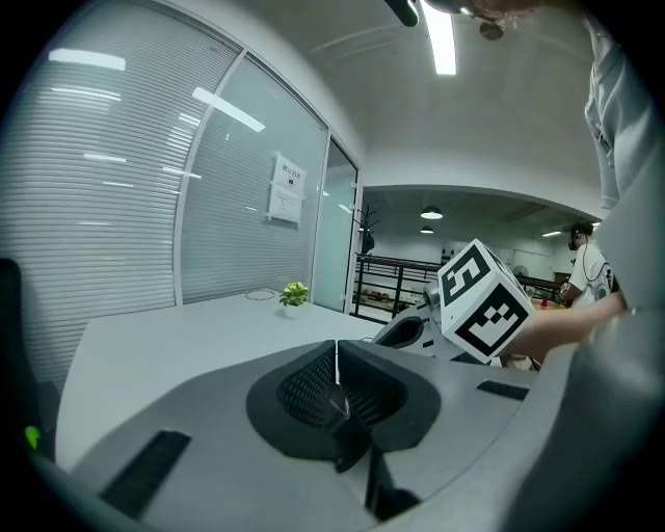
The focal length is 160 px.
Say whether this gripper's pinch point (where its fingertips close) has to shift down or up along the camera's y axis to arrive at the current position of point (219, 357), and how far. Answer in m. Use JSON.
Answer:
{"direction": "down", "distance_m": 0.200}

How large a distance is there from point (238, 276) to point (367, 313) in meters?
1.949

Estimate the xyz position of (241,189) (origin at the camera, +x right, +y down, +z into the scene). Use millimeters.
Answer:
(-529, -439, 784)

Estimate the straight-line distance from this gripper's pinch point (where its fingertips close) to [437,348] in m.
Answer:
0.097

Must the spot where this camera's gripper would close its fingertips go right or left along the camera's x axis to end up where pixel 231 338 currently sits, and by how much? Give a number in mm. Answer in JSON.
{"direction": "left", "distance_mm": 342}

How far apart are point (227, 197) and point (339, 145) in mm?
1519

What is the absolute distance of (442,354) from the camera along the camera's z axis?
11.5cm

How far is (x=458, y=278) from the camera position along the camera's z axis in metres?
0.123

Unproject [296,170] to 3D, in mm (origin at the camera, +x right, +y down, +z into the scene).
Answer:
(-284, -740, 1107)

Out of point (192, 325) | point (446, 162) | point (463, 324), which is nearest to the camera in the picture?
point (463, 324)

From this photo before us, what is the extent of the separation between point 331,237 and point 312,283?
0.681 meters

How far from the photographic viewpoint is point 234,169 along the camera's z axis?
0.716 metres

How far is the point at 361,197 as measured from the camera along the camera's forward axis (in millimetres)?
2282

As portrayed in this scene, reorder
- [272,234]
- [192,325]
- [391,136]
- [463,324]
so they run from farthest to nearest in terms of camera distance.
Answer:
[391,136] > [272,234] > [192,325] > [463,324]

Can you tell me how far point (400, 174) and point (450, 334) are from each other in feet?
8.299

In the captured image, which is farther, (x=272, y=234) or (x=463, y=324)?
(x=272, y=234)

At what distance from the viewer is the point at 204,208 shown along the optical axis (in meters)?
0.629

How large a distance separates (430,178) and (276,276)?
2287mm

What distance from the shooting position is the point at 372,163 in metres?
2.220

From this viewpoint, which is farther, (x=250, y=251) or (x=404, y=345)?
(x=250, y=251)

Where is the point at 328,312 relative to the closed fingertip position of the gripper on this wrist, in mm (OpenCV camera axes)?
(-28, 182, 651)

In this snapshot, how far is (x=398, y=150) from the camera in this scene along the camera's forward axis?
201.0 cm

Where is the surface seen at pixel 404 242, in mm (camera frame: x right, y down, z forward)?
(2433, -766, 5022)

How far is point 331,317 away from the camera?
70.9 centimetres

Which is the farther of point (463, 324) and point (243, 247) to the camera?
point (243, 247)

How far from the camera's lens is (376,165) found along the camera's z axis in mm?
2191

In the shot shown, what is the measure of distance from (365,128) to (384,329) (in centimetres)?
306.8
